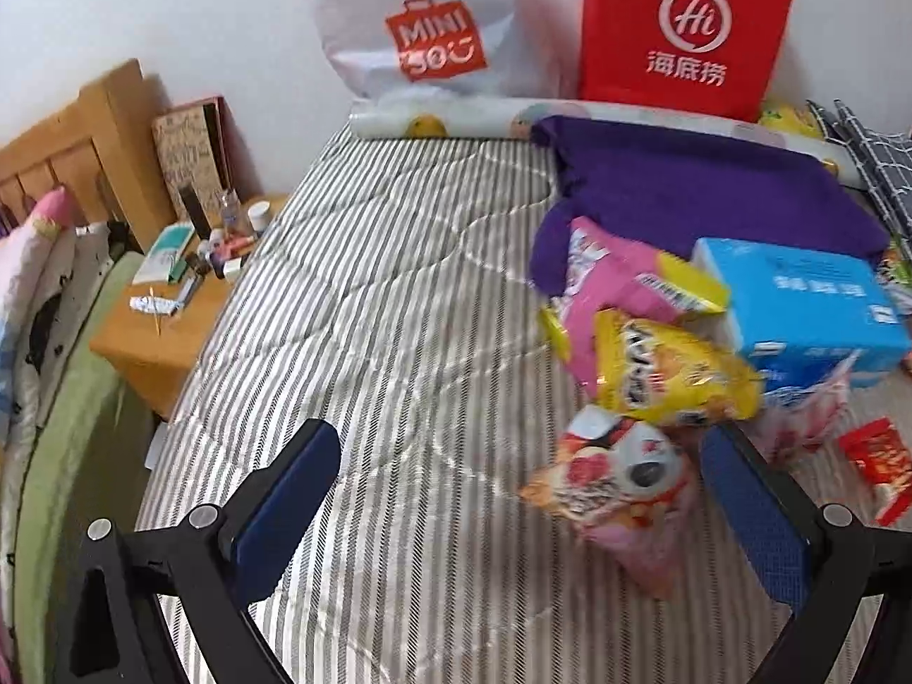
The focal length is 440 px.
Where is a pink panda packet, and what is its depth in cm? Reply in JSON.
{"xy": [613, 272], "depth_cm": 22.3}
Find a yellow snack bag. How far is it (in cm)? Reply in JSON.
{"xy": [660, 374], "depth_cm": 17.5}
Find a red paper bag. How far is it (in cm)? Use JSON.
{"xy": [688, 5], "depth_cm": 36.8}
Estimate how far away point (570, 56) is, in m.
0.521
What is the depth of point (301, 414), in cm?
21.6
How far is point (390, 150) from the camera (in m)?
0.421
